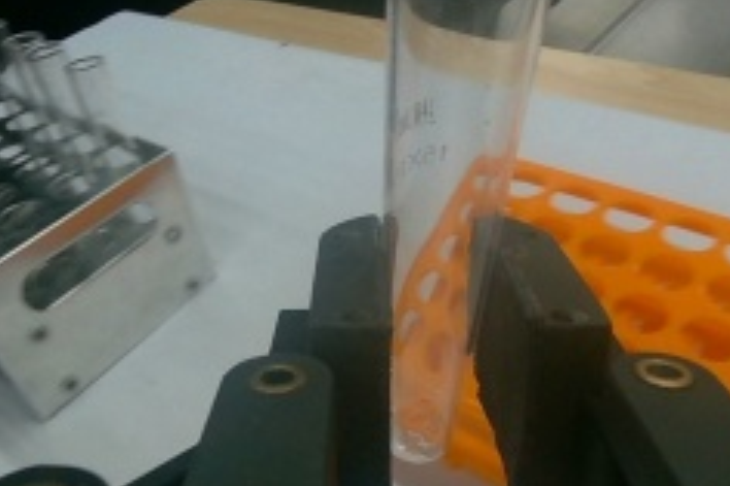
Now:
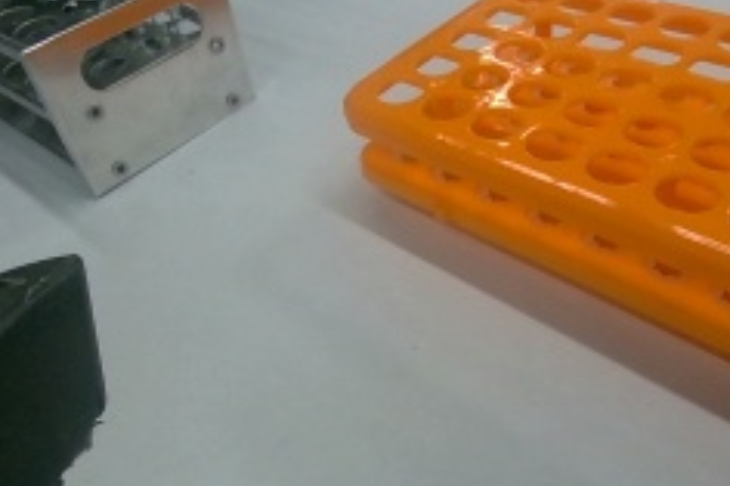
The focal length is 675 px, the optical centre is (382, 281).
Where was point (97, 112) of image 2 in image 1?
[41, 334]
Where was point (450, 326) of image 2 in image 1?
out of view
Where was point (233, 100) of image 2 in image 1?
[192, 284]
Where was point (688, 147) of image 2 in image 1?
hidden
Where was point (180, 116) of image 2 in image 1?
[135, 314]
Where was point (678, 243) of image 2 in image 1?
out of view
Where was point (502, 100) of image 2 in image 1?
hidden
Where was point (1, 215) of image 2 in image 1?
out of view
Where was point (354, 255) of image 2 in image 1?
out of view
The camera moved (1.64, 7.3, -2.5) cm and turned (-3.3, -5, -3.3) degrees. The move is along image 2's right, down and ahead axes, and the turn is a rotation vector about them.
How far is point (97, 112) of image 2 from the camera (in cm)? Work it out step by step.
Same point in image 1: (41, 334)
Lens distortion: small
Corrected for the turn = (41, 334) rotated by (3.3, 5, 3.3) degrees = (111, 276)
Parallax in y = 276 − 112 = 164 px
Pixels from centre = 276 − 281 = -5 px
Depth = (focal length × move down − pixels from centre × move ahead) ÷ parallax = (675 × 7.3 − (-5) × (-2.5)) ÷ 164 = (4927.5 − 12.5) ÷ 164 = 4915 ÷ 164 = 30.0 cm
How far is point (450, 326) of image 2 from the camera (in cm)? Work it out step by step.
Same point in image 1: out of view, so can't triangulate
Estimated depth ≈ 23.5 cm
